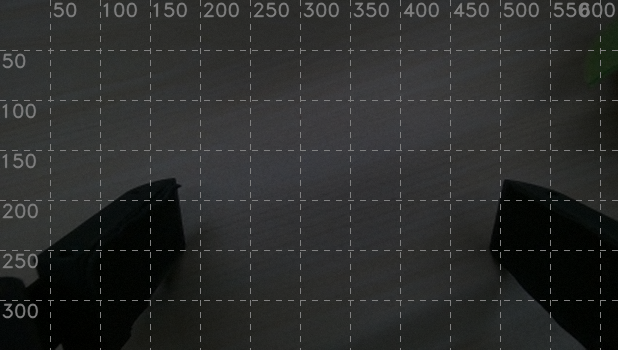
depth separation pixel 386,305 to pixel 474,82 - 3.5 centimeters
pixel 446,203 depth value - 10.4 centimeters
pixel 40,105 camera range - 12.2 centimeters
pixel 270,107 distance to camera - 12.1 centimeters
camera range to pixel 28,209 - 10.4 centimeters
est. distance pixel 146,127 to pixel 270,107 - 4.7 centimeters
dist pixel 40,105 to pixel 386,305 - 14.6 centimeters
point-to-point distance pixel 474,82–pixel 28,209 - 16.8 centimeters
